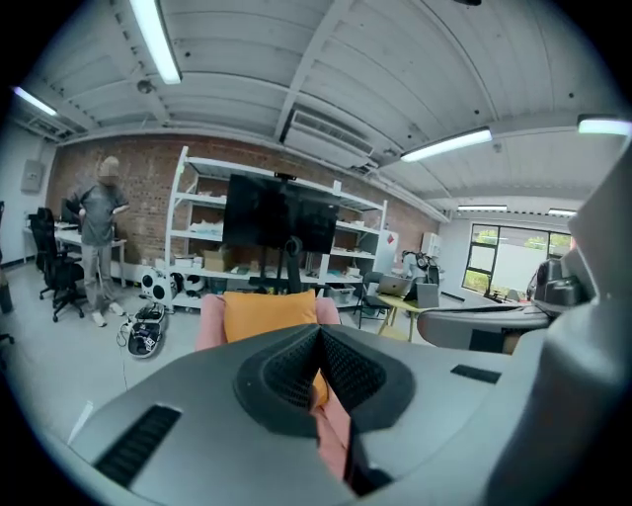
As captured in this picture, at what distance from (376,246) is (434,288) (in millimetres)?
1298

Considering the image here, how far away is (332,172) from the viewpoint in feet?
8.319

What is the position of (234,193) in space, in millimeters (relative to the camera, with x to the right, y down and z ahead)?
(-826, -570, 1295)

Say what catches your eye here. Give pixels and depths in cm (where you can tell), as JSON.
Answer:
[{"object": "orange cushion", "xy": [269, 315]}, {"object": "dark screen", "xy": [281, 212], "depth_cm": 148.7}, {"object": "person", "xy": [100, 232]}]

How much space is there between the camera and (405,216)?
11.765 feet

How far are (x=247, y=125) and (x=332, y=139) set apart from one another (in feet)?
4.609

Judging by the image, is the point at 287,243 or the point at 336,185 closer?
the point at 287,243

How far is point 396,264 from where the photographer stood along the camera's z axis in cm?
366.9

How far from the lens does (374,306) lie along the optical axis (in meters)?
1.896

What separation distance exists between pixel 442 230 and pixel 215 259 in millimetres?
6385

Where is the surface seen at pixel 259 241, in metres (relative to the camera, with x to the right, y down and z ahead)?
(-0.613, -0.098, 1.473)

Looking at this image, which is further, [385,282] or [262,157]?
[262,157]

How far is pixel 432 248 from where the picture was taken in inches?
153.75

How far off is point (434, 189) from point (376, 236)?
2.342 metres

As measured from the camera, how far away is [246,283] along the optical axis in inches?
81.66

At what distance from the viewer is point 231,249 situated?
178.5 cm

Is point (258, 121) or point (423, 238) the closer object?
point (258, 121)

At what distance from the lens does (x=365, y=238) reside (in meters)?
2.732
